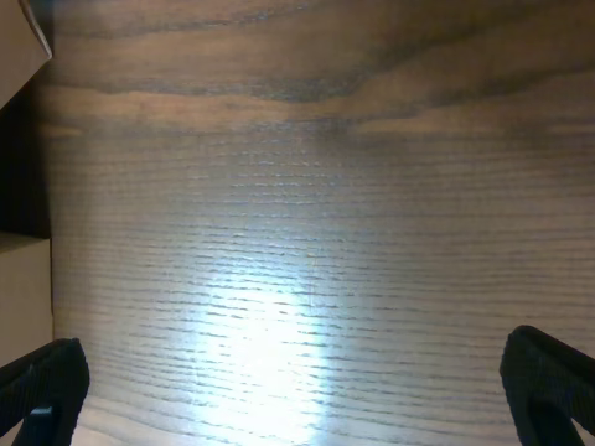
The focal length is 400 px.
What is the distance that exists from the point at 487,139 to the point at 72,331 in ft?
0.781

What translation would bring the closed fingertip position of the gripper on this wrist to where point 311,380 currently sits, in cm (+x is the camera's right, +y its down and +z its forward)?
(1.0, 4.5, 10.7)

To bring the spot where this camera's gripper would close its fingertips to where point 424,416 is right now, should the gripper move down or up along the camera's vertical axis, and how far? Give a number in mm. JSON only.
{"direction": "down", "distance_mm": 58}

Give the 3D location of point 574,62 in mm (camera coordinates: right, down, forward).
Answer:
(105, -61, 155)

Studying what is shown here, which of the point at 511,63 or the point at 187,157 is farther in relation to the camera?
the point at 187,157

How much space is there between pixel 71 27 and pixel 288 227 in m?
0.147

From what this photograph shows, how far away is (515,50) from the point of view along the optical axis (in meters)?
0.158

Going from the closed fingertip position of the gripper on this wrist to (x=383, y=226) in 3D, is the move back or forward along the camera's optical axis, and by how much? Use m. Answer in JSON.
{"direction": "forward", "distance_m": 0.086}

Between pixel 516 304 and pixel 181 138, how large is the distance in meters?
0.169

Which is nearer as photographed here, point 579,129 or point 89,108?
point 579,129

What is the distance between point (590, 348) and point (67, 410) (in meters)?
0.194

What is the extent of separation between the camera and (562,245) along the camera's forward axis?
167mm

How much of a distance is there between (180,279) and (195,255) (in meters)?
0.016

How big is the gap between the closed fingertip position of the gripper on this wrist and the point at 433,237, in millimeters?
107

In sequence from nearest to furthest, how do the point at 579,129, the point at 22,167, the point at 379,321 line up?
the point at 579,129 → the point at 379,321 → the point at 22,167

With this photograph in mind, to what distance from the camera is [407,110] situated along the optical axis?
17.0cm

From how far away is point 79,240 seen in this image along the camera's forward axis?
0.708ft

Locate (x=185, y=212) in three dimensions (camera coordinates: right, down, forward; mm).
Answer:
(-56, -5, 200)

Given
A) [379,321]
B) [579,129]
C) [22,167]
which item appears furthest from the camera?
[22,167]

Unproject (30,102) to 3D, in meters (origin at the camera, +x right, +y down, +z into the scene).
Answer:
(-0.142, -0.064, 0.206)

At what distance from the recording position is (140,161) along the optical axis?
199mm

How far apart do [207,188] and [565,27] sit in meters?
0.161

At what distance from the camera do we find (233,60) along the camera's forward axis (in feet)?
0.593

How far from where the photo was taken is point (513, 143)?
16.4 cm

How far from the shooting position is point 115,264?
0.214 m

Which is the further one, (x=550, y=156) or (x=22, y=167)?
(x=22, y=167)

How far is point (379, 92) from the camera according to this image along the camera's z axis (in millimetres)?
171
